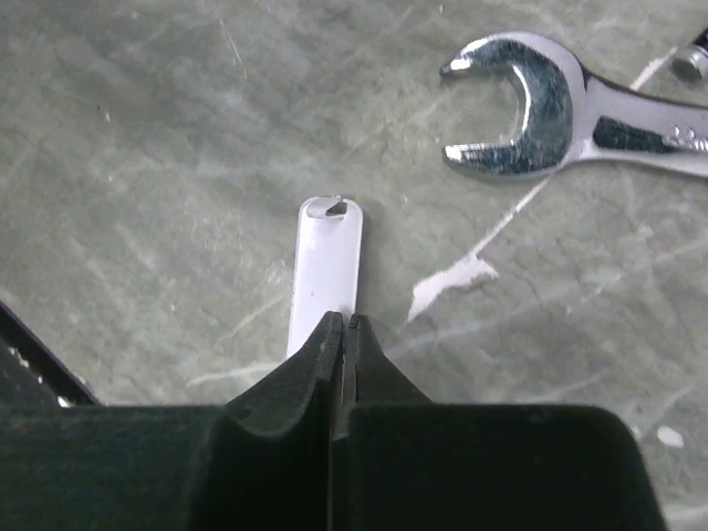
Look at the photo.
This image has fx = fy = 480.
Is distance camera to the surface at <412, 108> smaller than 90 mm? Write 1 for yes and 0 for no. 0
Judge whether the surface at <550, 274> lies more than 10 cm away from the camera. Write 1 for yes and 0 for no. 1
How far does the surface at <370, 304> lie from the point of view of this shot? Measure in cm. Around 16 cm
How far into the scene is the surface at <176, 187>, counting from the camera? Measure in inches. Around 7 in
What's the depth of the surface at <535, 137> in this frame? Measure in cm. Around 14 cm
